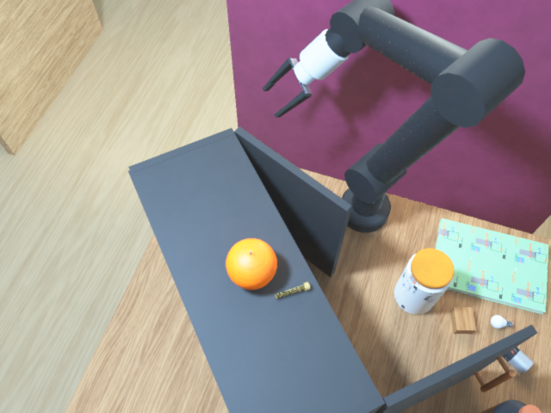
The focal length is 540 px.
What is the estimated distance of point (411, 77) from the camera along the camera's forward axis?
1.230m

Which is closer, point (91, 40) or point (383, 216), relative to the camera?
point (383, 216)

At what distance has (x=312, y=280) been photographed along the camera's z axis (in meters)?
0.808

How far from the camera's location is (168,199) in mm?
875

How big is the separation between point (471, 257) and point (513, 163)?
372 mm

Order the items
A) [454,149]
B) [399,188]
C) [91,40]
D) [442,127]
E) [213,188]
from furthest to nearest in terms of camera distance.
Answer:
1. [91,40]
2. [399,188]
3. [454,149]
4. [213,188]
5. [442,127]

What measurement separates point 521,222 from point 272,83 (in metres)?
0.870

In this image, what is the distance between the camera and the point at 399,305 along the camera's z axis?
3.552 ft

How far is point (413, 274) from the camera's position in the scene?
0.967m

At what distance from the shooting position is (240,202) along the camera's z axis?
87.3cm

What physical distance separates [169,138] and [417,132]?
1.448 meters

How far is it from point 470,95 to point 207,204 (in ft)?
1.400

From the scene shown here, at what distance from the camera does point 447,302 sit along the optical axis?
43.15 inches

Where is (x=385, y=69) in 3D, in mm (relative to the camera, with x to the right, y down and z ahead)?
(253, -316, 1236)

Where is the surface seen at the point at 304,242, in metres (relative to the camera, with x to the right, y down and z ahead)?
(0.058, 0.072, 1.080)

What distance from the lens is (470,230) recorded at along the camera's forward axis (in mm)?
1162

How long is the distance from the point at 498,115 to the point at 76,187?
148.5 centimetres

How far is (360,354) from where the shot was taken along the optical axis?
104.3cm

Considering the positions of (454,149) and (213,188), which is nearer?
(213,188)

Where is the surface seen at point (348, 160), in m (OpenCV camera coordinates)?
(0.214, -0.136, 1.583)

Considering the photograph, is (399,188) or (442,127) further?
(399,188)

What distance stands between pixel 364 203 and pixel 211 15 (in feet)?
5.513

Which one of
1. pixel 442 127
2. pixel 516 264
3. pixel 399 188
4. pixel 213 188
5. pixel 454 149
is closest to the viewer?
pixel 442 127
